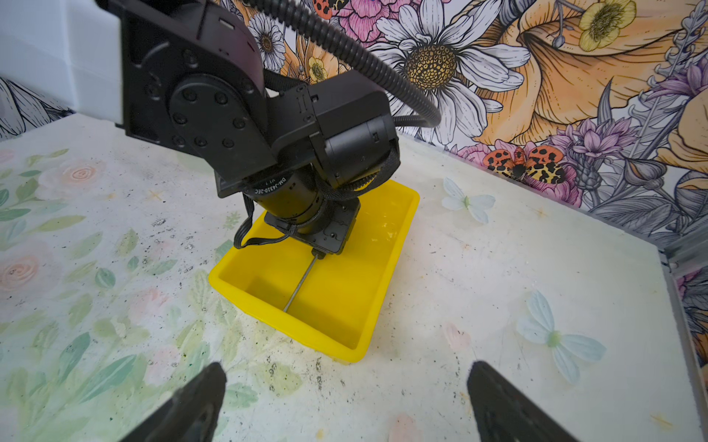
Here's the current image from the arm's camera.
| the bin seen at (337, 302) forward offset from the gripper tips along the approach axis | 19.4 centimetres |
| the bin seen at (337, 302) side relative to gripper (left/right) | left |
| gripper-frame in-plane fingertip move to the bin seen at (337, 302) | left: 1.0 centimetres, down: 13.9 centimetres |
